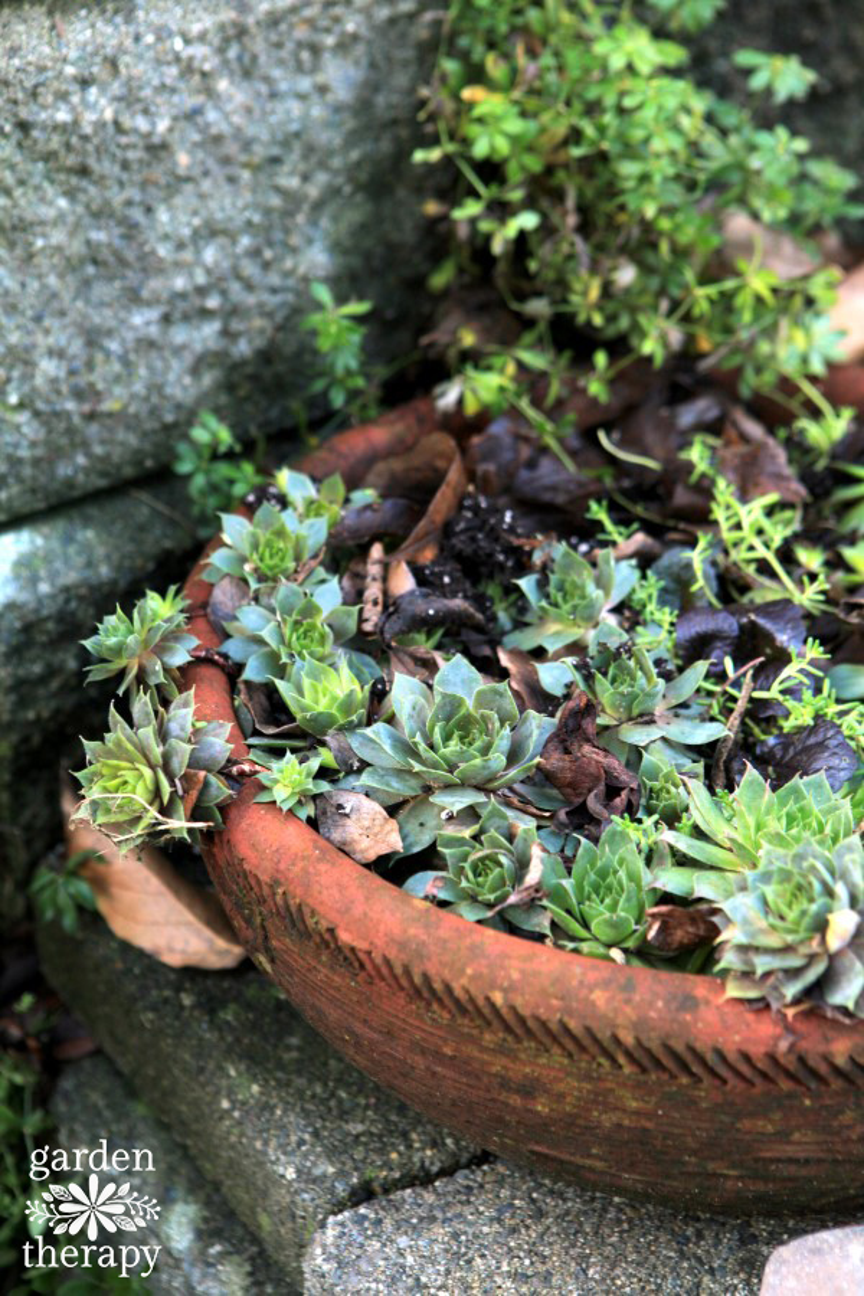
From the viewpoint of this photo, the succulent rosette at (450, 738) is 680 mm away.
The straight-line distance between the dried brown leaf at (357, 825) and the surface at (42, 686) is 238 mm.
The depth at the dried brown leaf at (357, 825) is 674 mm.
